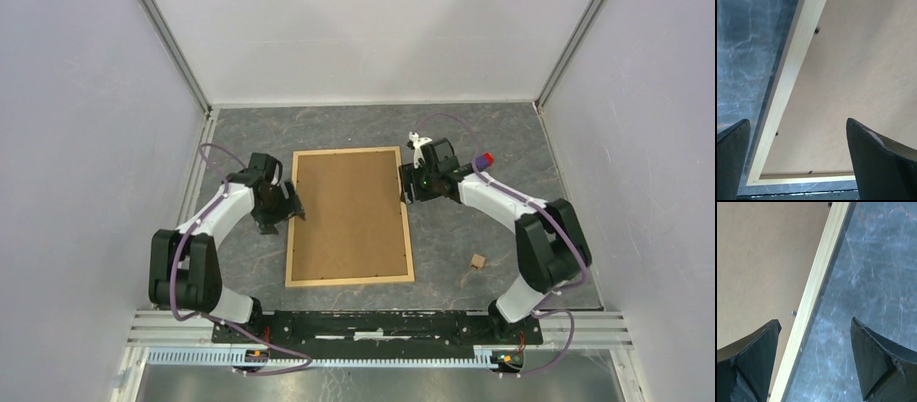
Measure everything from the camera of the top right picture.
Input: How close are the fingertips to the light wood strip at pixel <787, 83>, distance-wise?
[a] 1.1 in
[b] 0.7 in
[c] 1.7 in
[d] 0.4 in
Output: c
